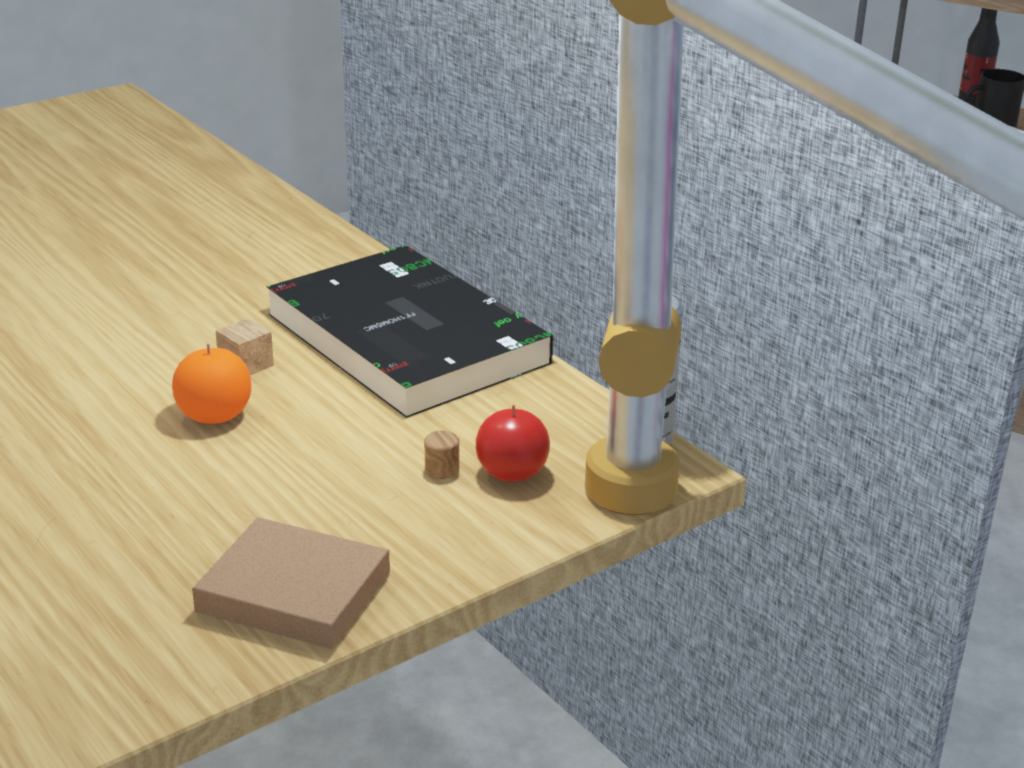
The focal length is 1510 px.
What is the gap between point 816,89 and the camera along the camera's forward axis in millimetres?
954

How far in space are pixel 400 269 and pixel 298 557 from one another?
0.470 metres

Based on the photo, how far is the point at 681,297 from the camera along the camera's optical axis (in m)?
1.798

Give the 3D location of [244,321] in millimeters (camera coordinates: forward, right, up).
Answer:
(1402, -248, 58)

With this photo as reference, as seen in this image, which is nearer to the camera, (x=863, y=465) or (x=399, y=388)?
(x=399, y=388)

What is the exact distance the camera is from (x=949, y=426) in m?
1.517

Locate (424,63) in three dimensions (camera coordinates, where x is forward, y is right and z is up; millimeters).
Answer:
(2100, -121, 445)

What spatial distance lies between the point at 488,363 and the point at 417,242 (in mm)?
921

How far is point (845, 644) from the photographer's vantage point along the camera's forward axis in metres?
1.742

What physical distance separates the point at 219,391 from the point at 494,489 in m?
0.250

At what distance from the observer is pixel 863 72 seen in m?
0.935

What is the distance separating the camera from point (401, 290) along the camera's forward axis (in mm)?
1474

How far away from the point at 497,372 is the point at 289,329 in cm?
22.3

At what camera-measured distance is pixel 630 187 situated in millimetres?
1084

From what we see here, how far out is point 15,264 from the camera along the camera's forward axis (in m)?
1.579

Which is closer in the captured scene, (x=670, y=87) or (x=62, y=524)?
(x=670, y=87)

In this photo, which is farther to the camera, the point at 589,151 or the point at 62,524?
the point at 589,151
